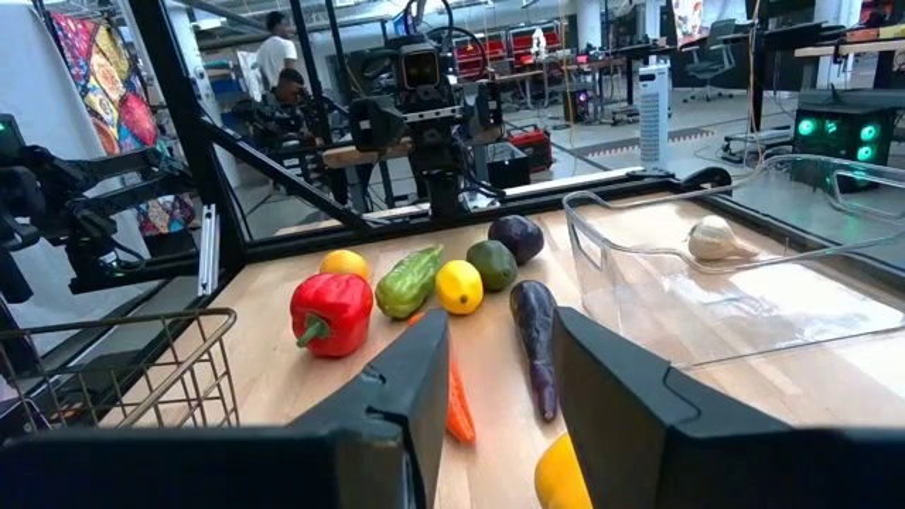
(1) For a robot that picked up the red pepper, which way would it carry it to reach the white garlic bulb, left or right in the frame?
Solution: right
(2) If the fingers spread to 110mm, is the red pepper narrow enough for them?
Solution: yes
